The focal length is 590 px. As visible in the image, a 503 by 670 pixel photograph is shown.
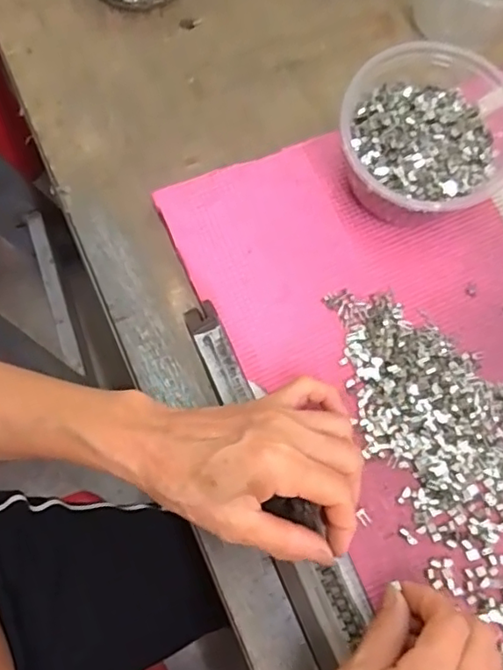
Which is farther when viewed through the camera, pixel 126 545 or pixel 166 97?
pixel 126 545

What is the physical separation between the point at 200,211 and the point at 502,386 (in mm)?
230

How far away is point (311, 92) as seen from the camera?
475mm

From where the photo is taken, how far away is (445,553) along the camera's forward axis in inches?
13.75

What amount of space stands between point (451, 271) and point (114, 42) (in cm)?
30.4

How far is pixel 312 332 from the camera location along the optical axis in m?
0.392

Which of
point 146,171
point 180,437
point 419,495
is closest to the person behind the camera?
point 180,437

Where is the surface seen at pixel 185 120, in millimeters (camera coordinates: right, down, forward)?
(-50, -153, 453)

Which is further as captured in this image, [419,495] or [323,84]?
[323,84]

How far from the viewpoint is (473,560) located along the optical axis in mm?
349

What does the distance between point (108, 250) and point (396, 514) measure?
0.257 metres

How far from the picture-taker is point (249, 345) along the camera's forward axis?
388 millimetres

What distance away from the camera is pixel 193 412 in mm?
328

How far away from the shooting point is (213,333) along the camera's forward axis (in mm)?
382

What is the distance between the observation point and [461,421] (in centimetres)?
37.4

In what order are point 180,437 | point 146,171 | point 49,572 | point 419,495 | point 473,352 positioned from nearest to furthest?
point 180,437, point 419,495, point 473,352, point 146,171, point 49,572

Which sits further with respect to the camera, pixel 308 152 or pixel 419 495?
pixel 308 152

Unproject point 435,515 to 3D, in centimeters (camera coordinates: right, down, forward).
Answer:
(11.2, 11.2, 35.6)

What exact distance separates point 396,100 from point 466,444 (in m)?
0.224

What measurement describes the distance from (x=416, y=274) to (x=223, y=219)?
0.136 m

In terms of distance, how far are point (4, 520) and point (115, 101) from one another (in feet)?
1.201

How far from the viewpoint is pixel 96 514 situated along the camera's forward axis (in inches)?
21.50

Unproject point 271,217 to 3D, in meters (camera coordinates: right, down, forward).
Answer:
(0.012, -0.077, 0.418)
